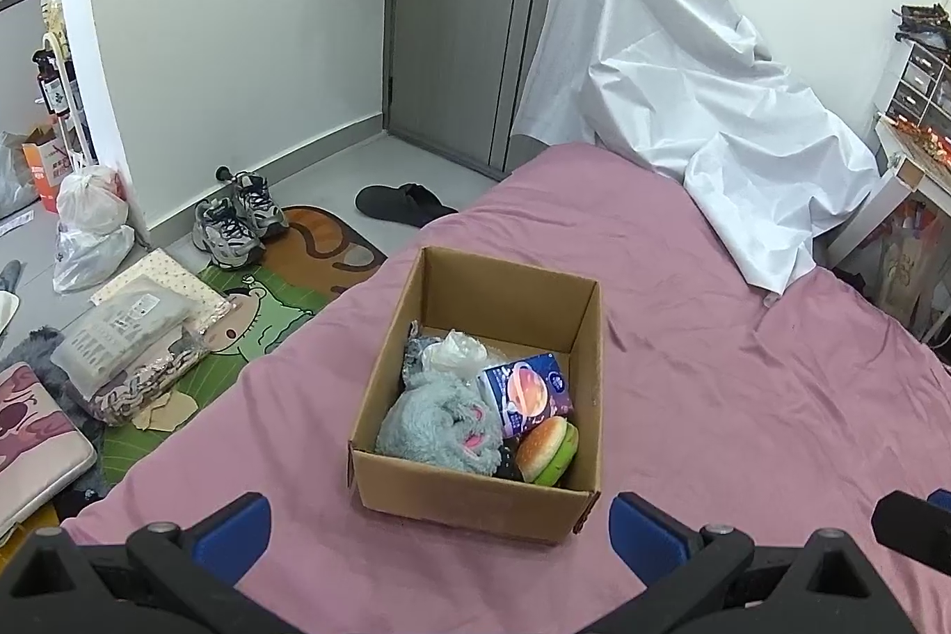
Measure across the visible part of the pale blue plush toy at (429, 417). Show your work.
Real span ≈ 7.7 cm
Opposite edges: (390, 409), (500, 432)
Apparent span = √((500 - 390)² + (432 - 409)²) = 112 px
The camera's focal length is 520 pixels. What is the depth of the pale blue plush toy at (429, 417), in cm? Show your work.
Distance = focal length × real span / apparent span = 520 × 7.7 / 112 = 35.8 cm
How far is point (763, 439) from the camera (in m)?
0.423
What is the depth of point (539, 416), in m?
0.382
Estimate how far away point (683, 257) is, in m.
0.594
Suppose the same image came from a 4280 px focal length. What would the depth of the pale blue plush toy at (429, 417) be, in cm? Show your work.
Distance = focal length × real span / apparent span = 4280 × 7.7 / 112 = 294.2 cm
